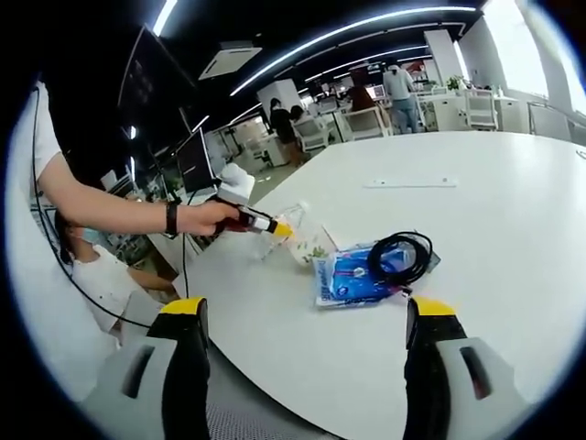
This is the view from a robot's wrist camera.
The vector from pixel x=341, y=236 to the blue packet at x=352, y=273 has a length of 6 inches.
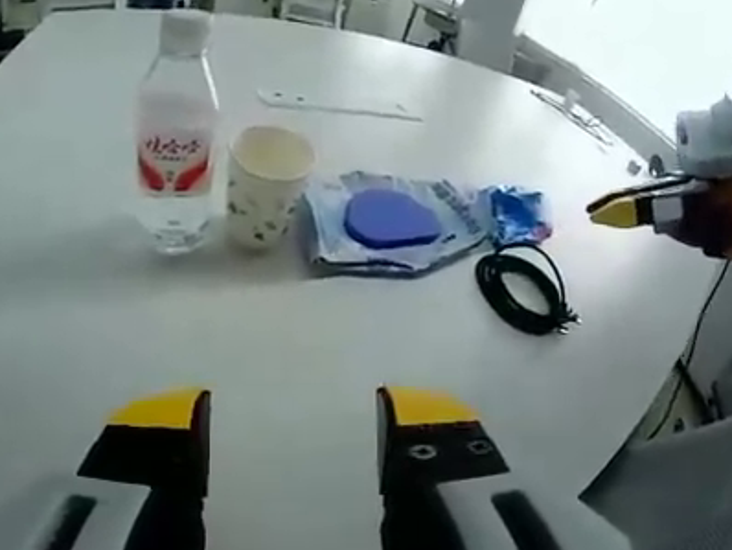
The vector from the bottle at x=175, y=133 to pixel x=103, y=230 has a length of 5 inches.
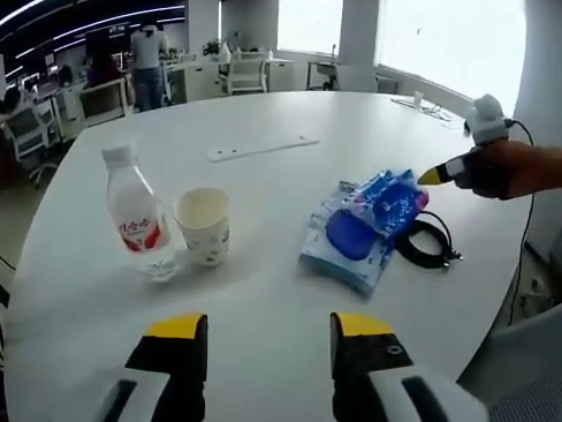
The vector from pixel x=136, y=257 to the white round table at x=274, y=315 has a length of 7 inches.
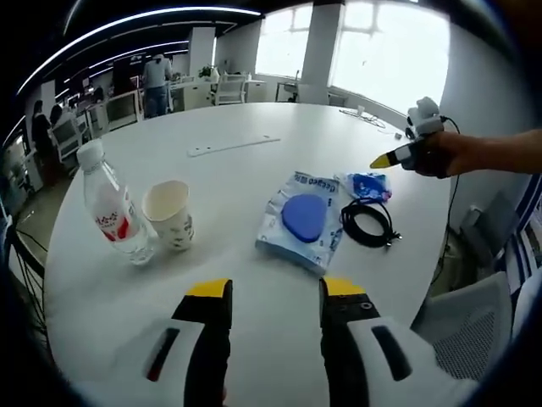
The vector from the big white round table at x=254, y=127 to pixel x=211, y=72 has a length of 118 inches.
